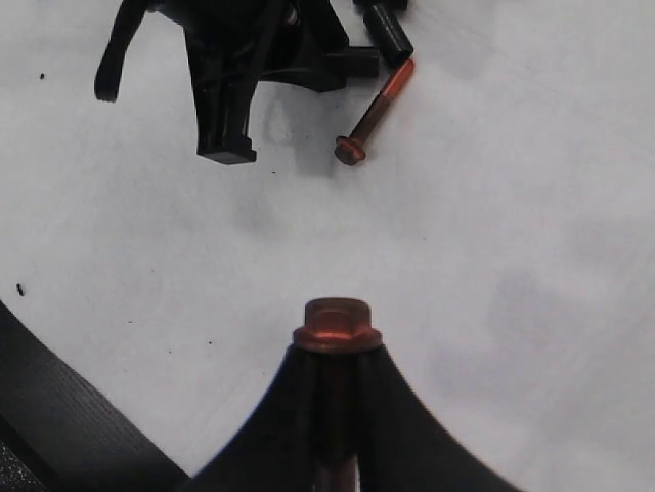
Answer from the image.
> Would a ruler show the copper bolt as wider than 1.1 inches?
no
